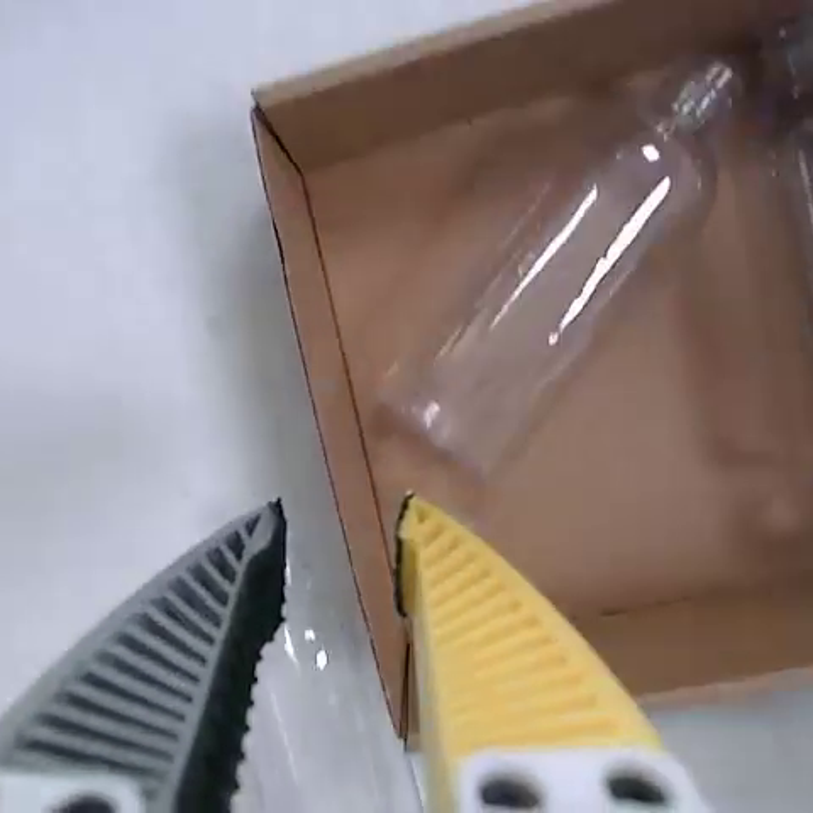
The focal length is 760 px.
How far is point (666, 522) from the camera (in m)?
0.216
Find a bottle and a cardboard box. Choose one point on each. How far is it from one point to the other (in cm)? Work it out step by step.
Bottle: at (471, 390), depth ≈ 21.9 cm
Cardboard box: at (661, 507), depth ≈ 21.5 cm
Difference across the image ≈ 6.2 cm
Depth difference = 21.9 − 21.5 = 0.4 cm
Straight-line distance = √(difference across the image² + depth difference²) = √(6.2² + 0.4²) = 6.2 cm
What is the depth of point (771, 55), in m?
0.206
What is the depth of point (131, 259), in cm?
22.7
